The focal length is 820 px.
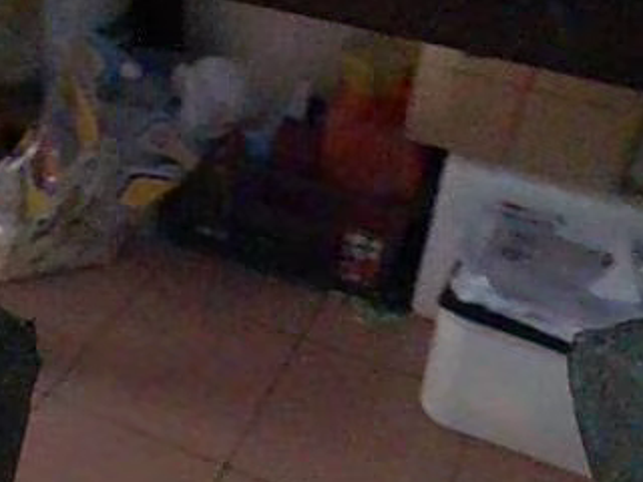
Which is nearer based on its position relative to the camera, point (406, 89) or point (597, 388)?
point (597, 388)

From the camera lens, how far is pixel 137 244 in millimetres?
1352

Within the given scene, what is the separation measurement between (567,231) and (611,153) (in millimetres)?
115

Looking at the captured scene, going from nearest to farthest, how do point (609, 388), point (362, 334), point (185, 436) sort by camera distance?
point (609, 388) → point (185, 436) → point (362, 334)

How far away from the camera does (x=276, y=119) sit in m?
1.306

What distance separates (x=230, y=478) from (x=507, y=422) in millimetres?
361

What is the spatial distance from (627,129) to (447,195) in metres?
0.240

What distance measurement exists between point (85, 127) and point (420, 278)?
1.775ft

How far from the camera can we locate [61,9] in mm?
1229

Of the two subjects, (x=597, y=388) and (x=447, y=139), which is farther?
(x=447, y=139)

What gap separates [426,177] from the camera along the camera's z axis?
1234 millimetres

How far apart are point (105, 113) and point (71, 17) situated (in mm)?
187

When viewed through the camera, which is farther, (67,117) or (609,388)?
(67,117)

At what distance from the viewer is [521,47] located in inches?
23.48

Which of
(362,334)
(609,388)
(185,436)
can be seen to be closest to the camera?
(609,388)

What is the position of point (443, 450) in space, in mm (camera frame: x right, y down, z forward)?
(157, 275, 1073)

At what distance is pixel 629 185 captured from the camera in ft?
3.616

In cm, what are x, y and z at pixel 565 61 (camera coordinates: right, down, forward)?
(16.8, -12.4, 59.4)

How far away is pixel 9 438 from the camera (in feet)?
0.297

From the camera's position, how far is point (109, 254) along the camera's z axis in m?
1.286

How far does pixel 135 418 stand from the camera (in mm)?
1050

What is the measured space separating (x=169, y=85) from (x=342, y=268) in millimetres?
389

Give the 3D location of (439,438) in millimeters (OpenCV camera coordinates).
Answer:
(155, 264, 1091)
